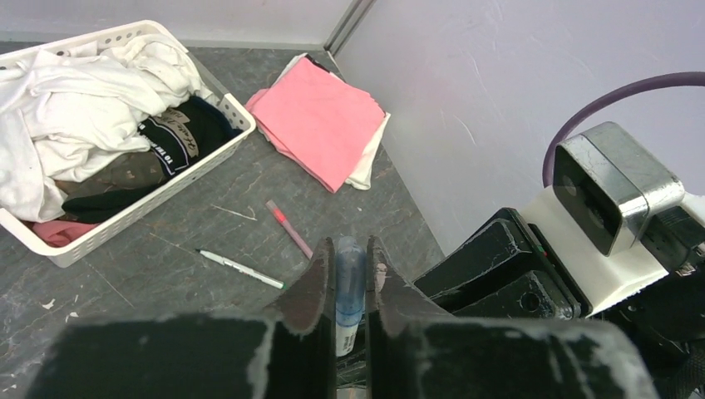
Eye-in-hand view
deeper object, point (628,119) vs point (388,237)	Point (388,237).
point (685,249) z-depth	12.3 cm.
foreground pick, point (283,280) vs point (674,214)	Point (674,214).
depth of point (397,156)	80.4 cm.
